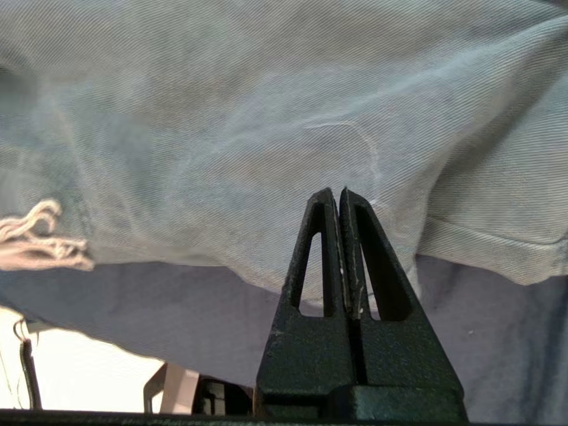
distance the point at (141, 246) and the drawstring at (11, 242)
11.0cm.
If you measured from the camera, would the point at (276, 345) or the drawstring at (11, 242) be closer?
The point at (276, 345).
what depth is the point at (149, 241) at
23.1cm.
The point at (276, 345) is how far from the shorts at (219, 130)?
15.8cm.
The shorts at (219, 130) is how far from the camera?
21.4cm.
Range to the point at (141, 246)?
23.7cm.
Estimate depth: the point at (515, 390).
23.1cm.
